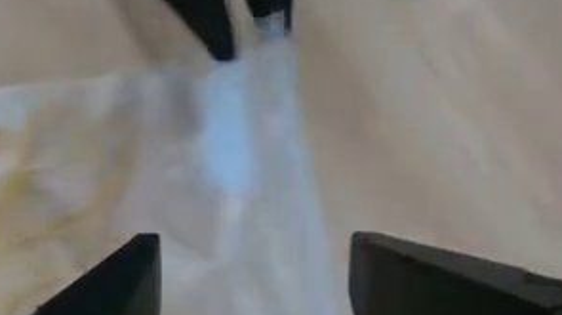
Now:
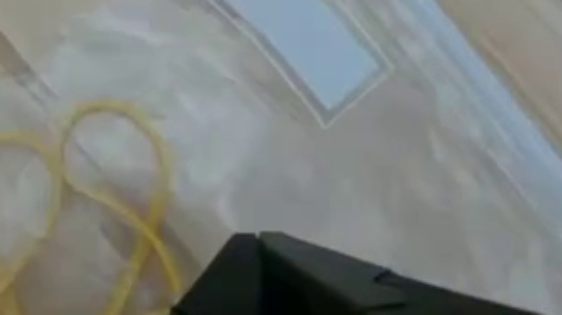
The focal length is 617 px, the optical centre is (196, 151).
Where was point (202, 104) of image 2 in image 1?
hidden
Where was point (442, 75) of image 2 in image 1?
hidden
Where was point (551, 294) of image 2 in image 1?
out of view
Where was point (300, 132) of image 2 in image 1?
out of view
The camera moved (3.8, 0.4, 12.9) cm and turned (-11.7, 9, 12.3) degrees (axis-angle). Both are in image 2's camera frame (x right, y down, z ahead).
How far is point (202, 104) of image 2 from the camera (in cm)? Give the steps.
Match in image 1: hidden, so can't triangulate
Depth ≈ 15.5 cm
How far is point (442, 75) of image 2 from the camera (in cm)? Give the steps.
Match in image 1: hidden, so can't triangulate
Depth ≈ 16.6 cm
